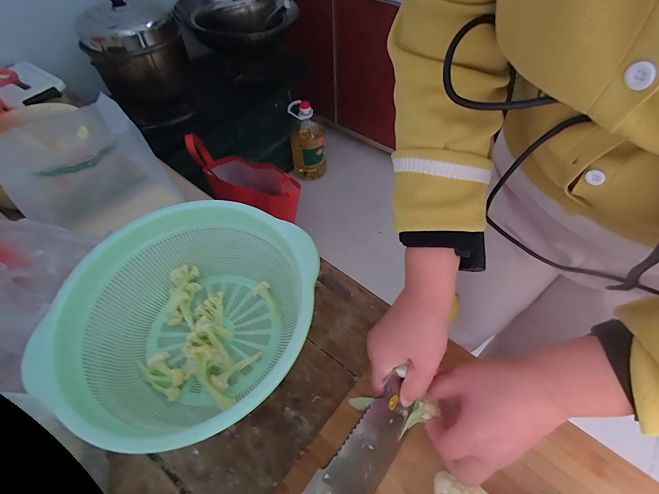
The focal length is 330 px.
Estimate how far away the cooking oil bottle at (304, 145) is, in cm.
147.4
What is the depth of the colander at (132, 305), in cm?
40.7
